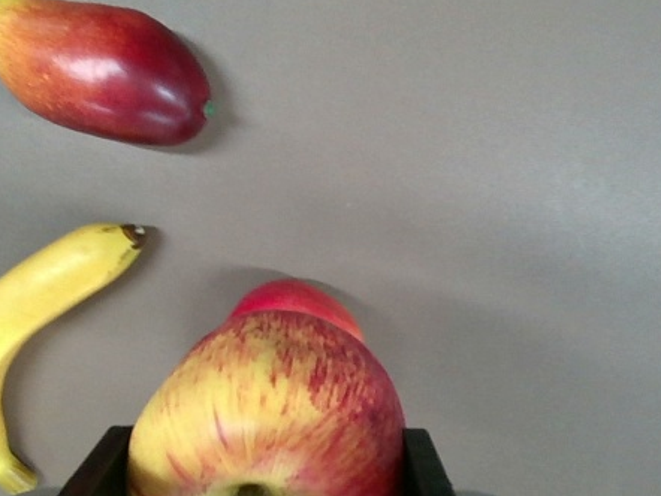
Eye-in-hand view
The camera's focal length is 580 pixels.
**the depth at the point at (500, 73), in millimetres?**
The point at (500, 73) sits about 336 mm away.

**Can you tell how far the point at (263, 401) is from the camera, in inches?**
Looks like 4.9 in.

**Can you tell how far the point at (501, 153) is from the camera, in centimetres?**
Maybe 34.4 cm.

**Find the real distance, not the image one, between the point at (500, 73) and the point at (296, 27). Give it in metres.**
~0.119 m

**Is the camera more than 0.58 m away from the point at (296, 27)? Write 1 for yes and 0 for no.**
0

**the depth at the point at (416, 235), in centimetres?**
Depth: 35.0 cm.

